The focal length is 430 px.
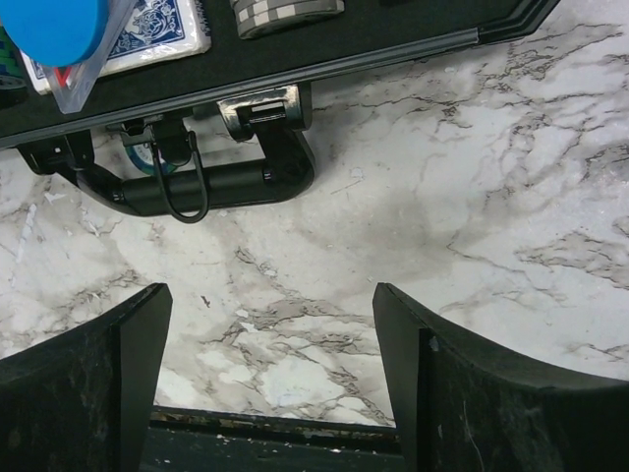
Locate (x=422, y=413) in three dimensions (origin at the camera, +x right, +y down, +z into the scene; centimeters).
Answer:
(2.5, 4.1, 9.9)

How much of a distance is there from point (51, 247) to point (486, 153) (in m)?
0.29

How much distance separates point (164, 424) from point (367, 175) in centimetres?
26.4

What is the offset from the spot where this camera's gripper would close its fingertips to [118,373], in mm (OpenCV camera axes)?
(-33, 14, -48)

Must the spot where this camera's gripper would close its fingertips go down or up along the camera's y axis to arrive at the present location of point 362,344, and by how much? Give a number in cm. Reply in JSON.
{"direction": "down", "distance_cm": 4.5}

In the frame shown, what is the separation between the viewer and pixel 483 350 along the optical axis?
0.09 metres

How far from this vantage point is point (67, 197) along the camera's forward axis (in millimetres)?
279

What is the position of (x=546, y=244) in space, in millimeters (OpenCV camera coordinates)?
(110, 4, 208)

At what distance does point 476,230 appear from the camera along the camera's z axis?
215 mm

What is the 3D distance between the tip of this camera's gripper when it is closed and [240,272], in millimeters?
118

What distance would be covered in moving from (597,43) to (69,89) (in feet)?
0.70

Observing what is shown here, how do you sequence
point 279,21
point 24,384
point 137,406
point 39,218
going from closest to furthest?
point 24,384 < point 137,406 < point 279,21 < point 39,218

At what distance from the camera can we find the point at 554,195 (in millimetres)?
200

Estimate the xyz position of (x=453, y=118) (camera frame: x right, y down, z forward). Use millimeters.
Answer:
(63, -54, 199)

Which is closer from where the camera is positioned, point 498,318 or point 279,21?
point 279,21

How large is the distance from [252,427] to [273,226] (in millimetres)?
161

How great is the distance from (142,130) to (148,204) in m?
0.06

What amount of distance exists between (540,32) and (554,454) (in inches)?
6.96

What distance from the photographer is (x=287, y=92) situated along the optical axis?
0.17m

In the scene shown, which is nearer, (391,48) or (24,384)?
(24,384)

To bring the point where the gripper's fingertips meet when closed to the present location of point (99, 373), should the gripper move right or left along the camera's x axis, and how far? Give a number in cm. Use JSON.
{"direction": "left", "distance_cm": 3.3}

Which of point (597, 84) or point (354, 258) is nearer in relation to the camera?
point (597, 84)

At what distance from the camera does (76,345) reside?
3.43 inches

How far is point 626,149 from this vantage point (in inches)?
7.33

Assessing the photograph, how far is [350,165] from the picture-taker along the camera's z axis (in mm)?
220

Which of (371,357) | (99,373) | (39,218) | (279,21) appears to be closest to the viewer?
(99,373)

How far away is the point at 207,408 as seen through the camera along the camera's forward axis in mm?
315
